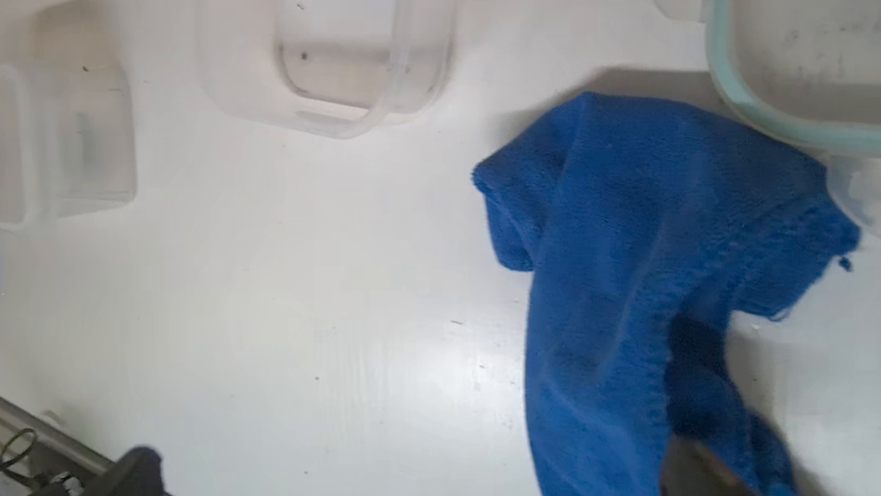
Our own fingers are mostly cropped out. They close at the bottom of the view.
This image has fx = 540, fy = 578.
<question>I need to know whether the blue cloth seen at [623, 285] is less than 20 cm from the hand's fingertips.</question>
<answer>Yes</answer>
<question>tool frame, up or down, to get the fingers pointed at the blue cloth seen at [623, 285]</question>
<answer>Down</answer>
